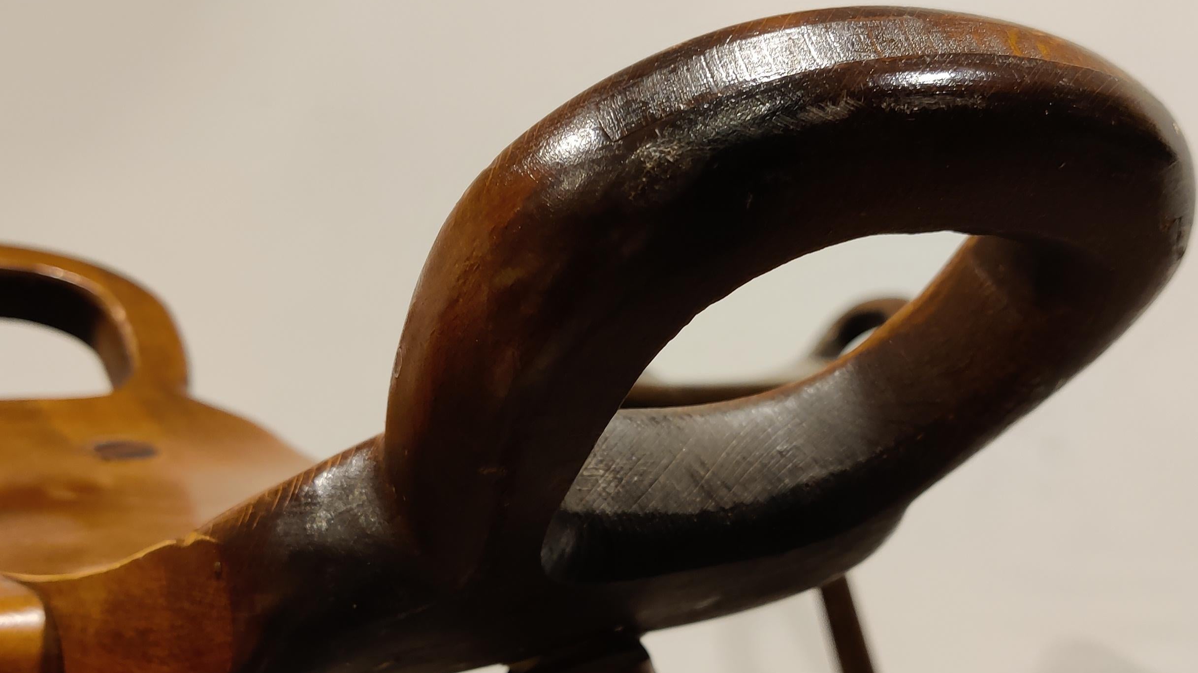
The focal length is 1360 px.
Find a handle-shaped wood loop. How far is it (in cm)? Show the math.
Location: (737, 216)
Endpoints: (383, 458), (1163, 110)
Apparent span = √((1163 - 383)² + (458 - 110)²) = 854 px
Real span ≈ 16.0 cm
Distance = focal length × real span / apparent span = 1360 × 16.0 / 854 = 25.5 cm
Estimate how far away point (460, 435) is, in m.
0.256
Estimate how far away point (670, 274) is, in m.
0.243
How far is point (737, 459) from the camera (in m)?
0.328
